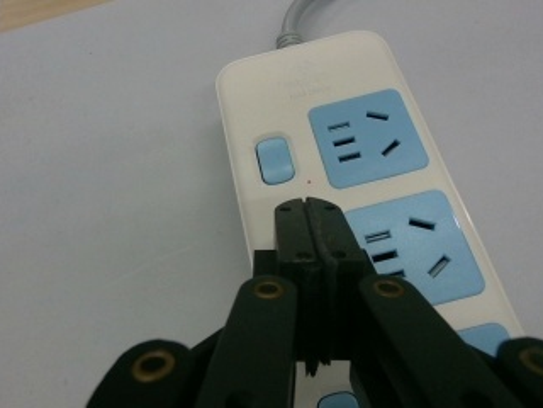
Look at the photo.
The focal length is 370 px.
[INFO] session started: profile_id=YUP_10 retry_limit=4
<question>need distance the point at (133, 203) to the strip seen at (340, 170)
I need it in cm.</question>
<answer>A string stretched from the point at (133, 203) to the strip seen at (340, 170) would measure 9.2cm.</answer>
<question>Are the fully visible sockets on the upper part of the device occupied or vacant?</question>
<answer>The fully visible sockets are vacant, with no plugs inserted.</answer>
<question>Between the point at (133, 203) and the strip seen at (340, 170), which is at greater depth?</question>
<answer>Between the point at (133, 203) and the strip seen at (340, 170), the object deeper in the scene is the point at (133, 203).</answer>
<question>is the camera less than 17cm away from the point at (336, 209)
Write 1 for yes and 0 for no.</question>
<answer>1</answer>
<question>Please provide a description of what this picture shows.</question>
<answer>A dark robotic gripper extends over a white power strip with blue socket panels and a grey cable, which rests on a pale surface.</answer>
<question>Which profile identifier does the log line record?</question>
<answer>The log line records the profile identifier YUP_10.</answer>
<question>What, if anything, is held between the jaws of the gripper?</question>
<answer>Nothing is held</answer>
